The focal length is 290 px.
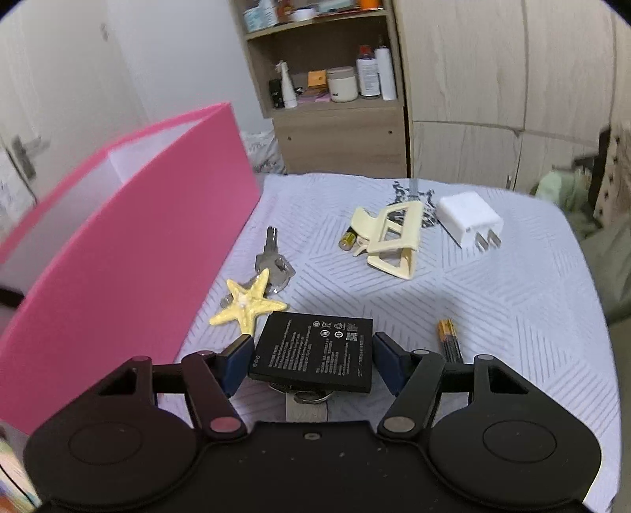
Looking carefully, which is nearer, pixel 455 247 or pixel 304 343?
pixel 304 343

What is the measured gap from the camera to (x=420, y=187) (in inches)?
10.63

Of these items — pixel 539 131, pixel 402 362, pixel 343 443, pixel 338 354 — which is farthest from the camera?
pixel 539 131

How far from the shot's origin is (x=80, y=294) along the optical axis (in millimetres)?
109

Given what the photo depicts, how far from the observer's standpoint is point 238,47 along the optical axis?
1.002 meters

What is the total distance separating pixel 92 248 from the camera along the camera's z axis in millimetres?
117

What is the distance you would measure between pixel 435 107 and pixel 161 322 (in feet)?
2.963

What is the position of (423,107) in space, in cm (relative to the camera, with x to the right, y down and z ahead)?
(33.7, -50.3, 74.0)

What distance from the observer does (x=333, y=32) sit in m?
0.838

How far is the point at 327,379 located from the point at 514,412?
3.01 inches

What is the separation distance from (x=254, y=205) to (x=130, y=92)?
158.0 centimetres

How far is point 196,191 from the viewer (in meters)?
0.200

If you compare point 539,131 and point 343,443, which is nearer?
point 343,443

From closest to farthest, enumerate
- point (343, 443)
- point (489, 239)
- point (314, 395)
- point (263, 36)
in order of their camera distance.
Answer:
1. point (343, 443)
2. point (314, 395)
3. point (489, 239)
4. point (263, 36)

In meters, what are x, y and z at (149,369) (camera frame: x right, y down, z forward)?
(-0.050, 0.029, 0.077)

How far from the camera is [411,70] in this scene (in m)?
0.663

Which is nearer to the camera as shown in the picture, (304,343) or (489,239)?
(304,343)

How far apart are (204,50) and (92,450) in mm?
1543

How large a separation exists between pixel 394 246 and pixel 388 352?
3.37 inches

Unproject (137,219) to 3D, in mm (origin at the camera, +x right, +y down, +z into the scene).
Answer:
(-101, -32, 146)

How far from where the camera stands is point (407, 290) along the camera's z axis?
0.192m

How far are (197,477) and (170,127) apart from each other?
1.034 ft

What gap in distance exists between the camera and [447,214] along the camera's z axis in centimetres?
20.9
